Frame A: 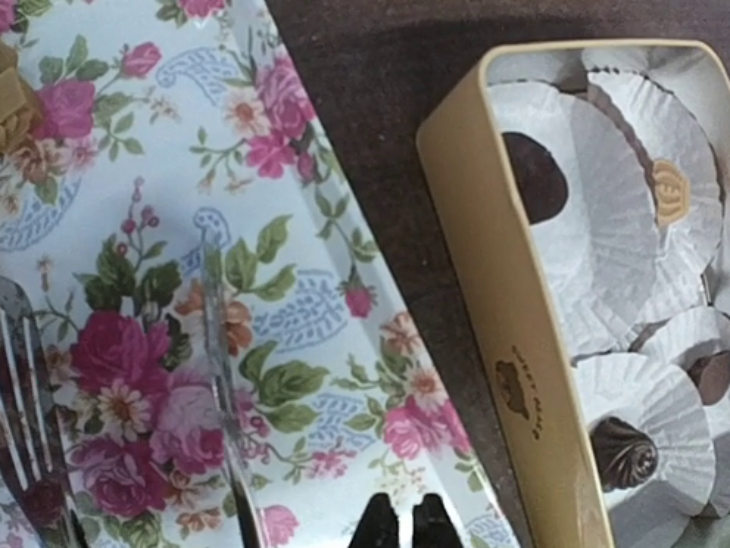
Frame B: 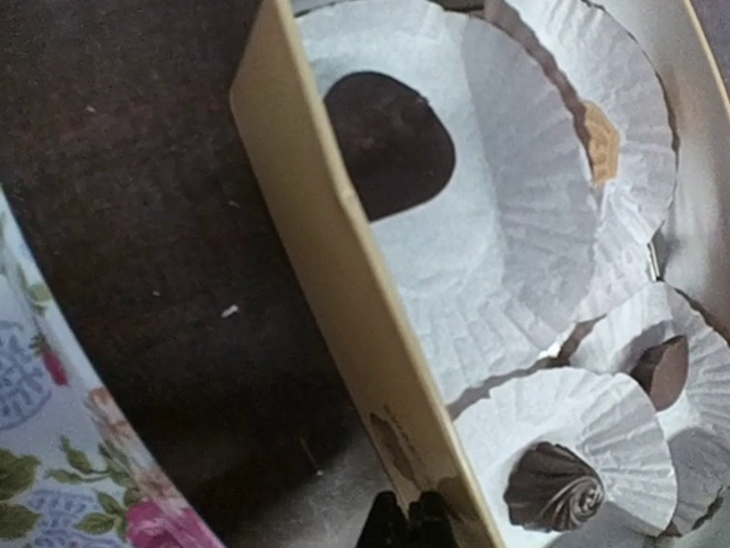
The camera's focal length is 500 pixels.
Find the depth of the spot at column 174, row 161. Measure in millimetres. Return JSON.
{"answer_mm": 104}
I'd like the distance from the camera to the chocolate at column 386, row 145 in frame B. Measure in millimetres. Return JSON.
{"answer_mm": 115}
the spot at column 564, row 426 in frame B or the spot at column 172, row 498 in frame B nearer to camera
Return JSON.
{"answer": "spot at column 172, row 498 in frame B"}
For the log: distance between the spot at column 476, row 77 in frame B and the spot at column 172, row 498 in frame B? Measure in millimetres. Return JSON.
{"answer_mm": 118}
